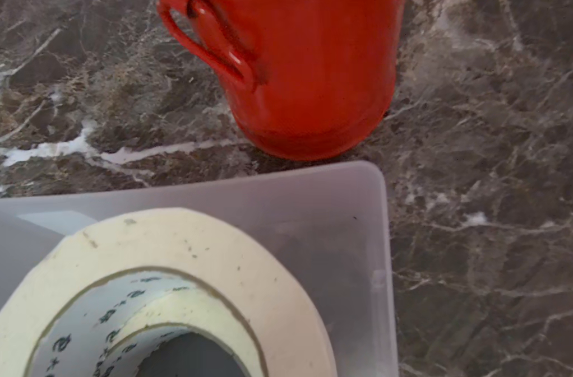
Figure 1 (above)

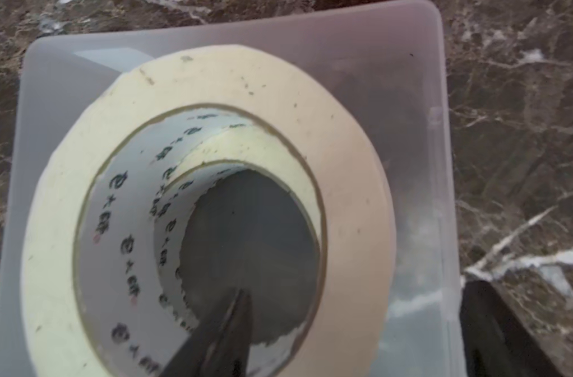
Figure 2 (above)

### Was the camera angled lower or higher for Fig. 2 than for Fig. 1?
lower

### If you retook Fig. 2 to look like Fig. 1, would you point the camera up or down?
up

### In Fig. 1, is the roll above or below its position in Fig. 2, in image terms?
below

